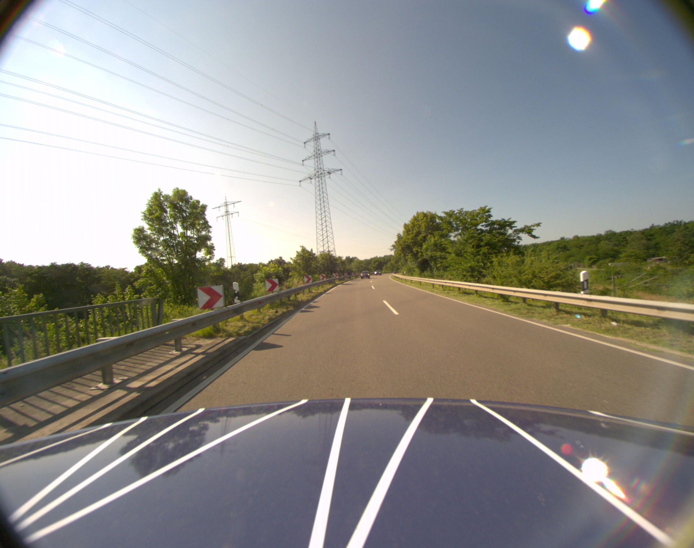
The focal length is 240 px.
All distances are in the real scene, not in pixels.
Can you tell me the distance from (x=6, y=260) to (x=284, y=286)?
103336mm

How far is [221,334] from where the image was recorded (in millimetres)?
5896

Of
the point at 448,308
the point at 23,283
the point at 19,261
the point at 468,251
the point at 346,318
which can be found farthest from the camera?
the point at 19,261

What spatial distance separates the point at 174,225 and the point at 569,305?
1778cm

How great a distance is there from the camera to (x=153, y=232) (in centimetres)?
1336

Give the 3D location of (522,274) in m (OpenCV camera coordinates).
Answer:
(9.94, -0.10, 13.89)

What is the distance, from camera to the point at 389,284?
24.4 meters

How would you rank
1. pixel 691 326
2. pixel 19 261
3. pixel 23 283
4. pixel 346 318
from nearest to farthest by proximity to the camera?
pixel 691 326 < pixel 346 318 < pixel 23 283 < pixel 19 261

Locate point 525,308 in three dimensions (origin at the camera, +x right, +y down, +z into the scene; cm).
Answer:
(604, 107, 829)

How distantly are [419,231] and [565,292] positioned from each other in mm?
21154

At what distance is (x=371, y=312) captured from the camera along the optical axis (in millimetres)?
9378

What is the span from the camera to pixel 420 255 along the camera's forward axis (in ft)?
105

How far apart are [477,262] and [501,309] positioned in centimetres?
1165

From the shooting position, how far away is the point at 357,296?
48.9ft

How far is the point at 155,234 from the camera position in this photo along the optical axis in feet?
44.2

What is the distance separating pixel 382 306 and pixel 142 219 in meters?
13.4

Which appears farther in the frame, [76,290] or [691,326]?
[76,290]

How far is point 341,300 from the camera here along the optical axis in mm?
13672

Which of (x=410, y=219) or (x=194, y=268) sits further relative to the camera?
(x=410, y=219)

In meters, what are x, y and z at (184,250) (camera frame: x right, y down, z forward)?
(-8.74, -1.39, 13.02)

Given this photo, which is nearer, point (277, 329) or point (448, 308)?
point (277, 329)

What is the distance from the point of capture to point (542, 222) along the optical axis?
19650 mm

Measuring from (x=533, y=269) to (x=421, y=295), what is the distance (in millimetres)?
5975
